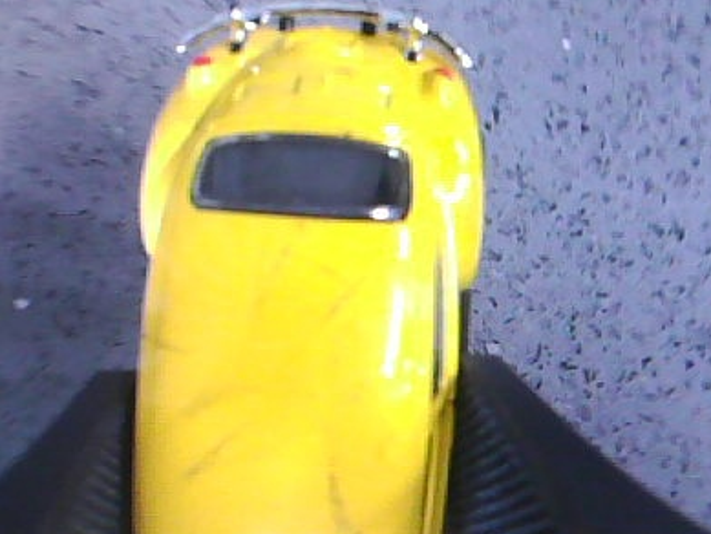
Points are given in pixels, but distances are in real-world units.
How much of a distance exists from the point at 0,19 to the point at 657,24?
0.18 meters

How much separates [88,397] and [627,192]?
0.536ft

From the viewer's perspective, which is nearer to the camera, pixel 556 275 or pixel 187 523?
pixel 187 523

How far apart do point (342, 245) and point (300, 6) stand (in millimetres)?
157

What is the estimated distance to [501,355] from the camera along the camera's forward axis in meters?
0.23

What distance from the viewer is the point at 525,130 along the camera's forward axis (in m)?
0.23

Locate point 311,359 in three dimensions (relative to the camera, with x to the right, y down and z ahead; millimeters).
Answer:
(-5, 10, 99)

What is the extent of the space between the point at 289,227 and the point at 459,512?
0.132 ft

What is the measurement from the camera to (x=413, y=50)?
121 mm

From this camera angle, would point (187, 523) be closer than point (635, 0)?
Yes

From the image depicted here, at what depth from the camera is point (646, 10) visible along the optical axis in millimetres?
230

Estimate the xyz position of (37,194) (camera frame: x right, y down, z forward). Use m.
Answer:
(-0.091, -0.021, 0.253)

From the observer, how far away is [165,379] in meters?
0.10

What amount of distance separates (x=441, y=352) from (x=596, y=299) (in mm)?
135

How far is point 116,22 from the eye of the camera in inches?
9.87

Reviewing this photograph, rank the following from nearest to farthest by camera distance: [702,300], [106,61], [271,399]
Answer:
[271,399] → [702,300] → [106,61]

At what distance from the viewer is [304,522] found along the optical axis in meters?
0.10

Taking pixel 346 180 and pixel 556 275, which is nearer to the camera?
pixel 346 180

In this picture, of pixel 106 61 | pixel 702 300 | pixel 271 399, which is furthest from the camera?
pixel 106 61

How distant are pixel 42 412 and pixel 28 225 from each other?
0.172 feet

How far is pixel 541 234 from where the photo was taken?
0.23 metres

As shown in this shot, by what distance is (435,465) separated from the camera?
109 mm

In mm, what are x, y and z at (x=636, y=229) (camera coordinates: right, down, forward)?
(71, -10, 229)
